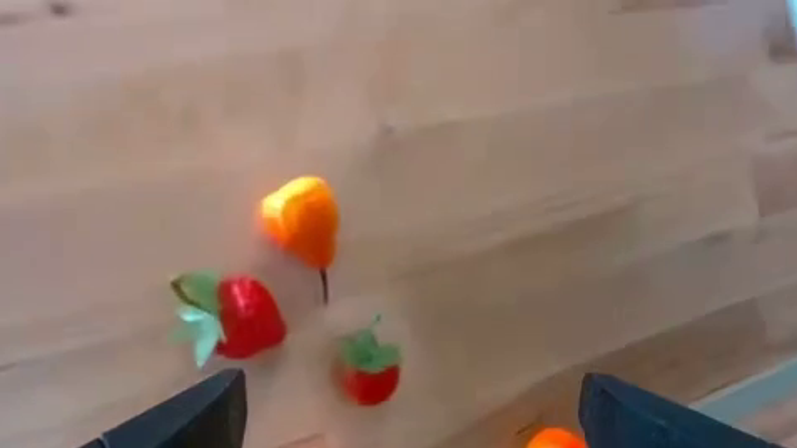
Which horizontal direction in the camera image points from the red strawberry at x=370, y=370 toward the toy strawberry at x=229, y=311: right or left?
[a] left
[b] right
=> [a]
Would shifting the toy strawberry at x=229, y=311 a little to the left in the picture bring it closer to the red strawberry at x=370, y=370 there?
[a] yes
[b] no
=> [b]
